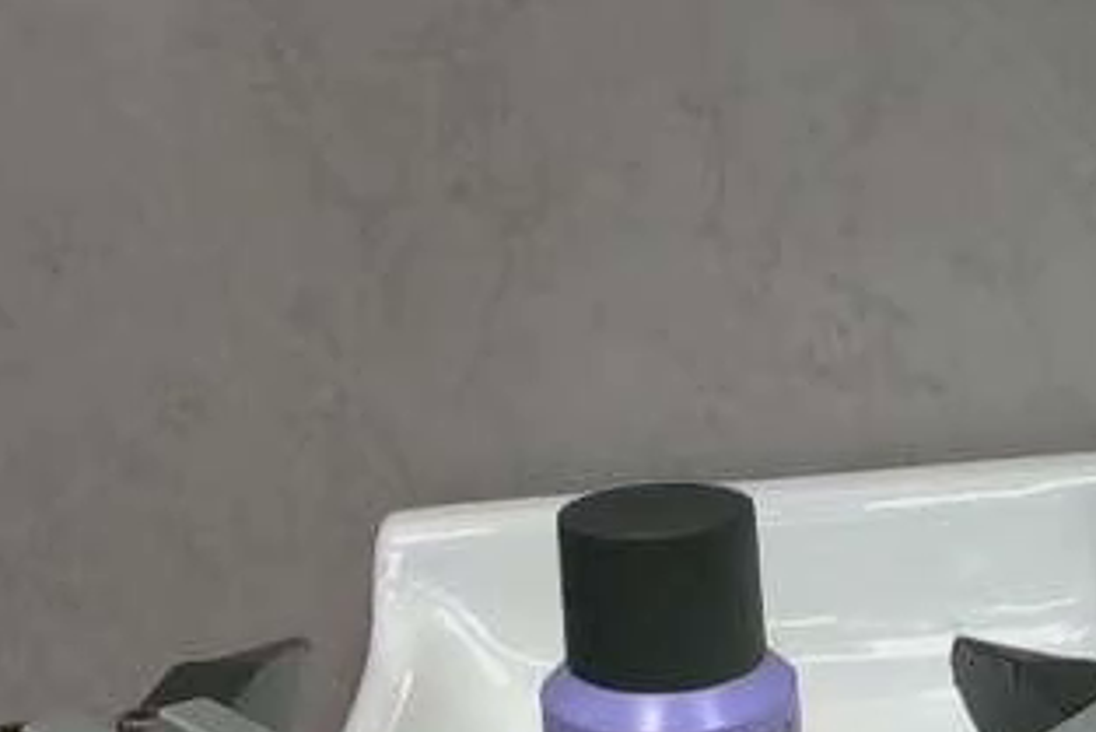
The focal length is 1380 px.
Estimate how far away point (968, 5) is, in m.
0.42
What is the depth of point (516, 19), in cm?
42.5
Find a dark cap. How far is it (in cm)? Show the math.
Pixel: (653, 558)
Endpoints: (565, 595), (757, 579)
Apparent span = √((757 − 565)² + (595 − 579)²) = 193 px
Actual span ≈ 3.2 cm
Depth = focal length × actual span / apparent span = 1380 × 3.2 / 193 = 22.9 cm
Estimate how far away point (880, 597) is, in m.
0.40
